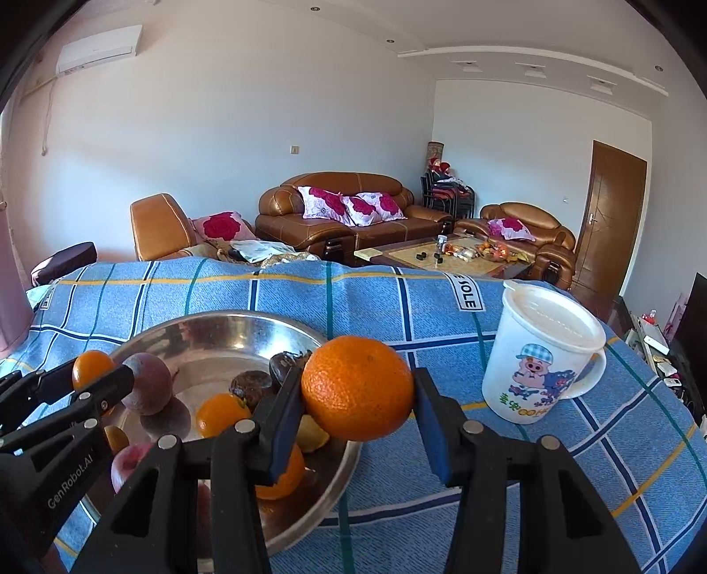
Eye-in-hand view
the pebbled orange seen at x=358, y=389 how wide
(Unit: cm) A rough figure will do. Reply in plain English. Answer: The breadth of the pebbled orange seen at x=358, y=389 is about 5cm.
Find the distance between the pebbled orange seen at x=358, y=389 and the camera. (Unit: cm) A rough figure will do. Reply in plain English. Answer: Seen from the camera, the pebbled orange seen at x=358, y=389 lies at a depth of 10cm.
